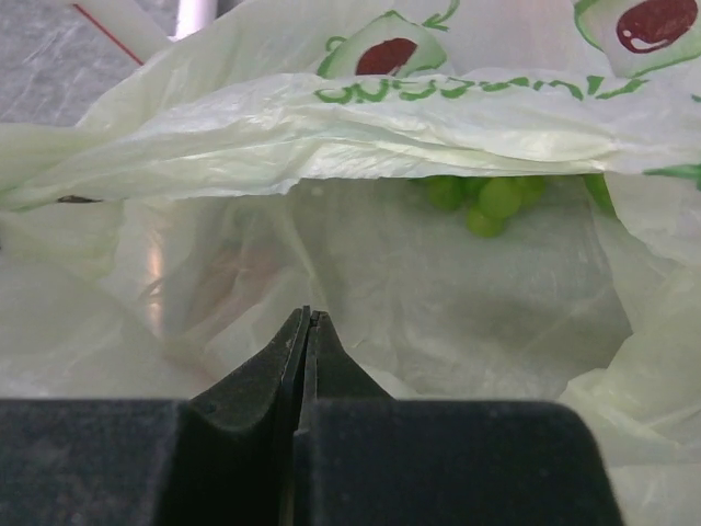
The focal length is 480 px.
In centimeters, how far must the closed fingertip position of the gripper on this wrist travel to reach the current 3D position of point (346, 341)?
10.2

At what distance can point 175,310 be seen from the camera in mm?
230

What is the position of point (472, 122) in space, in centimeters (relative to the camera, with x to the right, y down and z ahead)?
(3.0, -3.4, 11.7)

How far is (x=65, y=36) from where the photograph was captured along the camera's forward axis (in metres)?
0.372

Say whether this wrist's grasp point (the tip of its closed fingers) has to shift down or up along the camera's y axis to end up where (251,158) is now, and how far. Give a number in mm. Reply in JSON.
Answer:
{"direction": "up", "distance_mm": 47}

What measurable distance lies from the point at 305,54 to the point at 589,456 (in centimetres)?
20.2

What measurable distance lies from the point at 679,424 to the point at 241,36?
0.708 feet

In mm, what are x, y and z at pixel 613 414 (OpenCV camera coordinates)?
(89, 51, 164)

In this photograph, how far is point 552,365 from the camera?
0.736 feet

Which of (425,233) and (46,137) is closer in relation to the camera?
(46,137)

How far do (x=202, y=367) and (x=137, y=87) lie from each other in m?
0.131

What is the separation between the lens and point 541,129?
0.373 feet

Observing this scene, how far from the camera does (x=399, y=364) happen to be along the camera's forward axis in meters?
0.240

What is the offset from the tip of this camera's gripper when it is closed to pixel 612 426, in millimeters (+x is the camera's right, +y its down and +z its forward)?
(101, 37, 14)

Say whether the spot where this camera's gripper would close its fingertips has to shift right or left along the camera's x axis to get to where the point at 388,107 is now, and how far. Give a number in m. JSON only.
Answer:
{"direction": "right", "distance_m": 0.022}

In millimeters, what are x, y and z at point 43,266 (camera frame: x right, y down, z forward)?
(-124, 2, 184)

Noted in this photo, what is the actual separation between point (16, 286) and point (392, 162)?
0.151 meters

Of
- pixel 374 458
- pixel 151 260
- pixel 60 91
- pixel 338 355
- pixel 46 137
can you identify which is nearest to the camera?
pixel 374 458

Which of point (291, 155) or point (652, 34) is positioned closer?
point (291, 155)

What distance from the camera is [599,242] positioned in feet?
0.763

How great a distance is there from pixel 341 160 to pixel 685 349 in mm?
133

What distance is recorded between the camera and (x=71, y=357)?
181 mm

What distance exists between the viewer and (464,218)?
0.249 metres

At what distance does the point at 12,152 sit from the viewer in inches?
5.83

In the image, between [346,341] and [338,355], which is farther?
[346,341]

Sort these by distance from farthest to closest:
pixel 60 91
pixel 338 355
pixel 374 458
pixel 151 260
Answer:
pixel 60 91
pixel 151 260
pixel 338 355
pixel 374 458

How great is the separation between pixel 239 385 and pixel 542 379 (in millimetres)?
179
